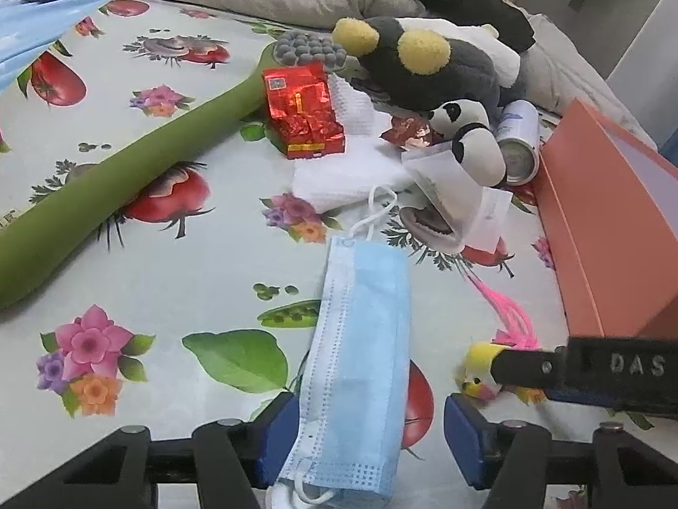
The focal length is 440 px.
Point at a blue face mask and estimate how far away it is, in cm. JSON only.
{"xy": [356, 367], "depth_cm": 20.8}
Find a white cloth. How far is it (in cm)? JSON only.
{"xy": [351, 167], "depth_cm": 35.9}
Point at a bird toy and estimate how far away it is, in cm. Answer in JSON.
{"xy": [482, 370], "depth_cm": 24.3}
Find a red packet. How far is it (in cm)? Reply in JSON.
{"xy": [304, 108], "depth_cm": 35.7}
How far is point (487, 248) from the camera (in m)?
0.36
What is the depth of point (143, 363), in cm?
18.7
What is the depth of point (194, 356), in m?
0.20
